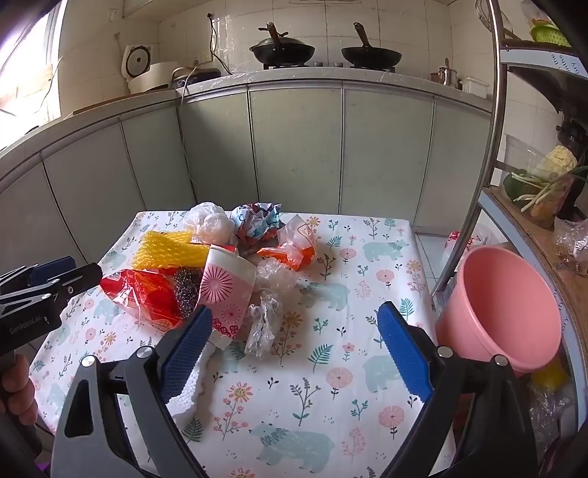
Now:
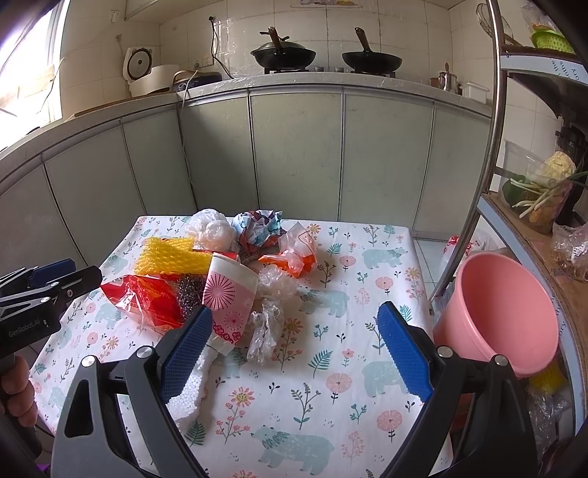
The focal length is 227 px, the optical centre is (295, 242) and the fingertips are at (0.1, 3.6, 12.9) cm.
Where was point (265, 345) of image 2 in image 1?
[263, 338]
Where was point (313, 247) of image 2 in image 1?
[312, 239]
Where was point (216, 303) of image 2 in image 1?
[213, 296]
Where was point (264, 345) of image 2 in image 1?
[262, 339]
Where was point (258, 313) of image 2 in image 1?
[257, 306]
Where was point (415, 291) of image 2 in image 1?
[416, 283]
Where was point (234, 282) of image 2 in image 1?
[231, 274]
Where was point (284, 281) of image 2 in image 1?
[283, 274]
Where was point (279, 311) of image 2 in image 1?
[278, 304]
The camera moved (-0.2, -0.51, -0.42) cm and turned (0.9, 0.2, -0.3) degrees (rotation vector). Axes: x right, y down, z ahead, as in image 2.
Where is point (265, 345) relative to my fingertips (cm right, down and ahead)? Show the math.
Match in image 1: (263, 338)
Lens distortion: small
Without the rotation = (263, 338) rotated by (-0.9, -0.2, 0.3) degrees = (261, 342)
Parallax in x = 261 − 265 = -4 px, too small to triangulate
Depth ≈ 17.9 cm
Right of the camera ≈ -2.6 cm
Down from the camera ≈ 8.7 cm
Offset = (right, down, depth) − fingertips = (-2.6, 8.7, 17.9) − (0.1, 3.6, 12.9) = (-2.7, 5.1, 5.0) cm
Between the fingers? no
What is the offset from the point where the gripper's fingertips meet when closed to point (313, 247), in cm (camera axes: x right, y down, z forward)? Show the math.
Match in image 1: (312, 239)
Lens distortion: small
Without the rotation = (312, 239) rotated by (-0.9, -0.2, 0.3) degrees = (311, 243)
Parallax in y = 243 − 247 = -4 px, too small to triangulate
Depth ≈ 28.5 cm
Right of the camera = (x − centre x) × depth / focal length = (313 − 295) × 28.5 / 227 = 2.3 cm
Down from the camera = (y − centre y) × depth / focal length = (247 − 242) × 28.5 / 227 = 0.6 cm
Offset = (right, down, depth) − fingertips = (2.3, 0.6, 28.5) − (0.1, 3.6, 12.9) = (2.2, -3.0, 15.6) cm
Between the fingers? no
